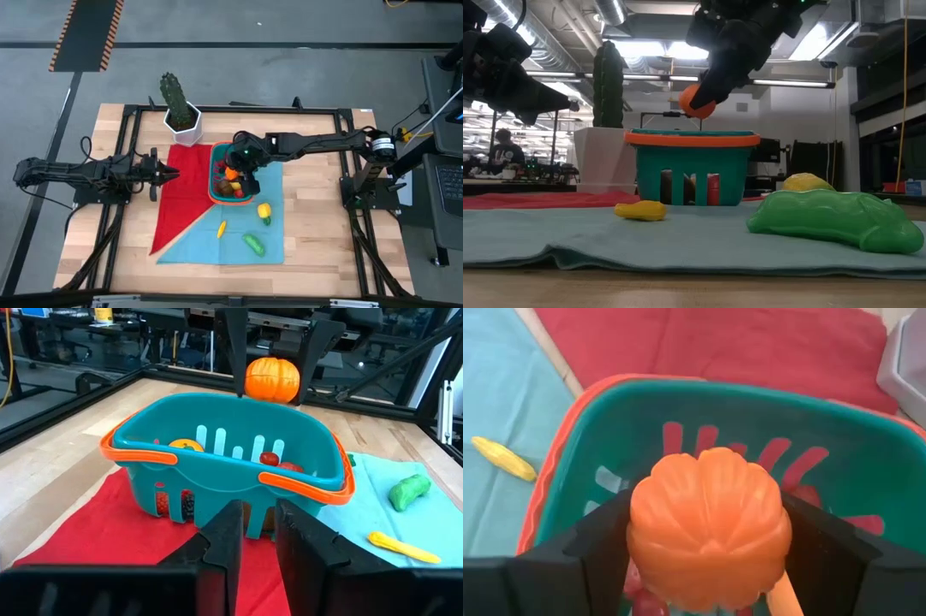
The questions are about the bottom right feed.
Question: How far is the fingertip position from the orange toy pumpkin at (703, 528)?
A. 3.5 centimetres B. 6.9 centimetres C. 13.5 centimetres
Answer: A.

